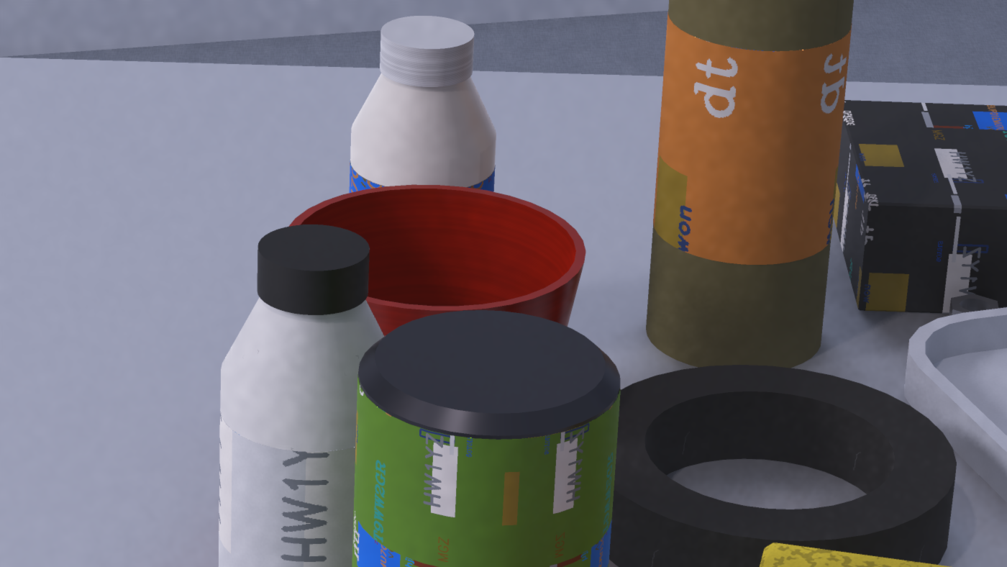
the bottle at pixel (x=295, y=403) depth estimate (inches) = 34.7
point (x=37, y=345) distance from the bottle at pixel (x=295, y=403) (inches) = 9.4
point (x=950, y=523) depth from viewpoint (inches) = 40.0
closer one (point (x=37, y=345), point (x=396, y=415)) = point (x=396, y=415)
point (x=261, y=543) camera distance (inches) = 35.5
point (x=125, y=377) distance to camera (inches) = 42.5
